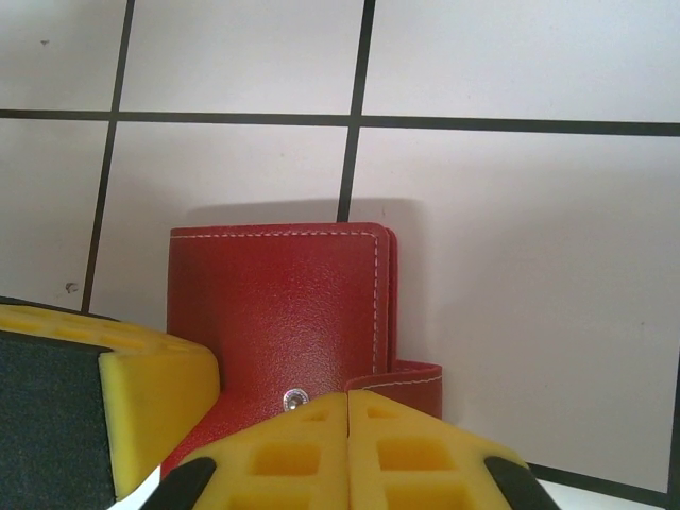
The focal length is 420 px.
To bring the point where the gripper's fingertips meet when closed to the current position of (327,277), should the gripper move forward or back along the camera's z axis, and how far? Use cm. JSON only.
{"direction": "forward", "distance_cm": 2.7}

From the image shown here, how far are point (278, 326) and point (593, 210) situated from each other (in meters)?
0.097

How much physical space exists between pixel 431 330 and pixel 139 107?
5.46 inches

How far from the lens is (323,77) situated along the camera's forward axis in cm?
14.4

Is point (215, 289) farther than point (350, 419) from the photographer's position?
Yes

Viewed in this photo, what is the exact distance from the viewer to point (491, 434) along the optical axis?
0.402 feet

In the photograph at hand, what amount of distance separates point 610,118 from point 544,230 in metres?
0.037

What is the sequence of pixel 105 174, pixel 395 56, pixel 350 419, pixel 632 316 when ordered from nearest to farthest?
pixel 350 419
pixel 632 316
pixel 395 56
pixel 105 174

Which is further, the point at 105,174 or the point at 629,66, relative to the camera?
the point at 105,174

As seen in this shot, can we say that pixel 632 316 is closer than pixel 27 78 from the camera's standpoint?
Yes

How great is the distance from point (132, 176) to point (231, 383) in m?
0.091

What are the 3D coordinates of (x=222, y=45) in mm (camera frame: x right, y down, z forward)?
(-44, -80, 156)

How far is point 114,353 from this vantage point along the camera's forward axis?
0.098 meters

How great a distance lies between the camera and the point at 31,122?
17.8 centimetres

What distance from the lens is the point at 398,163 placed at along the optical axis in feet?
0.444

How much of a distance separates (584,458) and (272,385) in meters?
0.090

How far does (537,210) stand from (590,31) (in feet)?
0.182

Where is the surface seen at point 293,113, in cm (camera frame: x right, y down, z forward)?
(-1.6, -5.1, 14.6)

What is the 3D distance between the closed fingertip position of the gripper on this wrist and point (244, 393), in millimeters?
46

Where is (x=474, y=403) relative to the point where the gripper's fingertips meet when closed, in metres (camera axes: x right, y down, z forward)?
(0.038, 0.008, 0.031)

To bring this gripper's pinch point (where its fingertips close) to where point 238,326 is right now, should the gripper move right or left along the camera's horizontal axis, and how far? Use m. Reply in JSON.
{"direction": "left", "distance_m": 0.033}

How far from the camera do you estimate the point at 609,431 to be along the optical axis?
115mm

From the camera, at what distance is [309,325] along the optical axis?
121mm

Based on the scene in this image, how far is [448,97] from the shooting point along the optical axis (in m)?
0.132

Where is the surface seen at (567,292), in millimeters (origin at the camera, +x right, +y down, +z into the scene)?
(66, 10, 120)

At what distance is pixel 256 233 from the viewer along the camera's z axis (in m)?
0.128

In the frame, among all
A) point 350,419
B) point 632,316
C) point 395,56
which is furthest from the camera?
point 395,56
